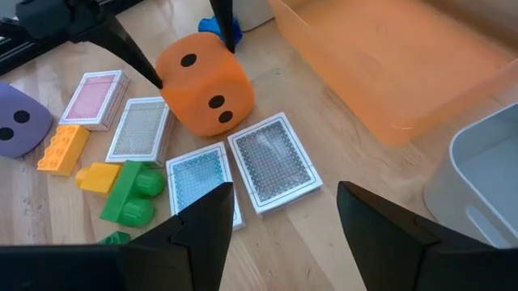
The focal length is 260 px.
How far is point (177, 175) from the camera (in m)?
0.271
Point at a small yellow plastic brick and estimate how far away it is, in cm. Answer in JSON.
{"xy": [57, 164], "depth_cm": 30.9}
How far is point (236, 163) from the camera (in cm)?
27.8
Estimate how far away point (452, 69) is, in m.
0.283
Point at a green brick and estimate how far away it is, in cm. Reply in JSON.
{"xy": [128, 210], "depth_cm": 25.4}
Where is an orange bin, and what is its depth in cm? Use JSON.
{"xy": [398, 57], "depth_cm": 30.6}
